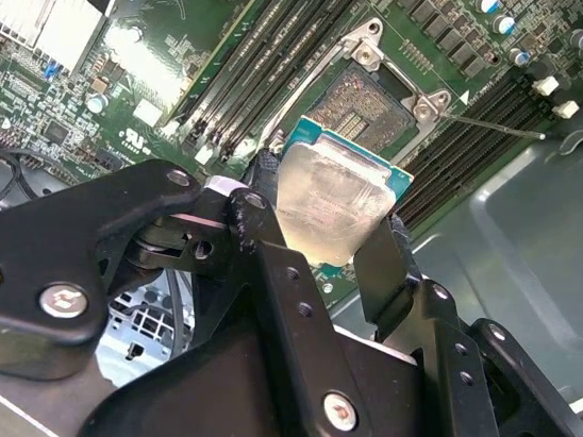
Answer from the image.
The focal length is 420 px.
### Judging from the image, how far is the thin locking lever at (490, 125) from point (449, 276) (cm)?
9.1 centimeters

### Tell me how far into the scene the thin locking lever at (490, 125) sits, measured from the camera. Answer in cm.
24.4 centimeters

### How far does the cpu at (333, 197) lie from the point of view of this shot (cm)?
14.5 centimeters

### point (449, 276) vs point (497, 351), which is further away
Point (449, 276)

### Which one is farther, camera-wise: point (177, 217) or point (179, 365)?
Point (177, 217)

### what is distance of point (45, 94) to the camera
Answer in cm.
23.8 centimeters

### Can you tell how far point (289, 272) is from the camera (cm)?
8.8 centimeters

